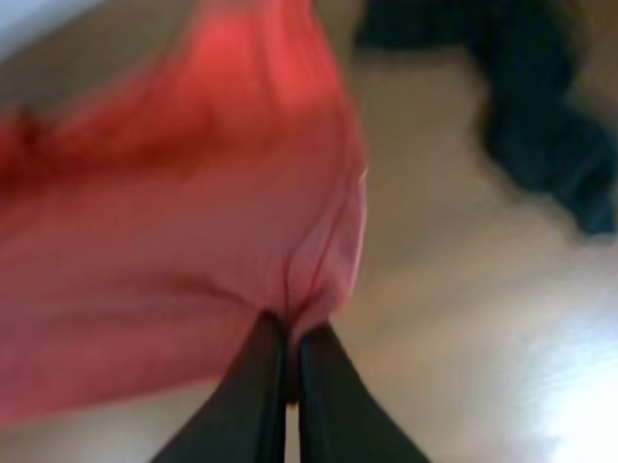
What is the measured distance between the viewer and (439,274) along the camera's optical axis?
1.357 ft

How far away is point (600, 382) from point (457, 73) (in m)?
0.316

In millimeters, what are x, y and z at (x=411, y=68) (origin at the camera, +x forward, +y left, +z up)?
(427, -103, 165)

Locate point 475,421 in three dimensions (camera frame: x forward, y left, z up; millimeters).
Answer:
(401, -158, -180)

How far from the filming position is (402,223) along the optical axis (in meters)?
0.422

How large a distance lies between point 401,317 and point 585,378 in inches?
6.68

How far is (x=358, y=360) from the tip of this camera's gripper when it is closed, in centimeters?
34.6

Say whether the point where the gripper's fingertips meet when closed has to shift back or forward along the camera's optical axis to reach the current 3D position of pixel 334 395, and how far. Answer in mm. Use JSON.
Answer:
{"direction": "back", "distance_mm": 28}

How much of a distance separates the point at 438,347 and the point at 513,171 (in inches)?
7.22

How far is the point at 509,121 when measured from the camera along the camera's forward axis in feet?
1.308

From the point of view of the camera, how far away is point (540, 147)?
15.55 inches

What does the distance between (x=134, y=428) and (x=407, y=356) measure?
1.026 feet

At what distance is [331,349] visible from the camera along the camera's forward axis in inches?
3.21

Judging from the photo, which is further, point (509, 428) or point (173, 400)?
point (173, 400)

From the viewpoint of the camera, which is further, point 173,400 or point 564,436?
point 173,400

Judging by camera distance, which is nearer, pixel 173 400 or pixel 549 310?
pixel 549 310

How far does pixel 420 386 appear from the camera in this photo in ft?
1.350

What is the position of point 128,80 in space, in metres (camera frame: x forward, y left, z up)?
(0.484, 0.215, 0.180)

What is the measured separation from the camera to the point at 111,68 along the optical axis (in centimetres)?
48.9

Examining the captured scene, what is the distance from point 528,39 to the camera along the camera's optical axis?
1.263 ft

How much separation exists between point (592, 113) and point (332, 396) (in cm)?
44.1

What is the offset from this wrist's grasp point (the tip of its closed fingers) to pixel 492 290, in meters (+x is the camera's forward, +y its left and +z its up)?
(0.309, -0.178, -0.021)

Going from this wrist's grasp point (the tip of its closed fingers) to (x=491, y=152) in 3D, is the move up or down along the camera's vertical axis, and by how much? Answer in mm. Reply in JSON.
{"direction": "up", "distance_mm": 111}

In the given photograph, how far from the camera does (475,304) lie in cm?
40.7

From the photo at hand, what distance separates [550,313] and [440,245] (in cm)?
11.5
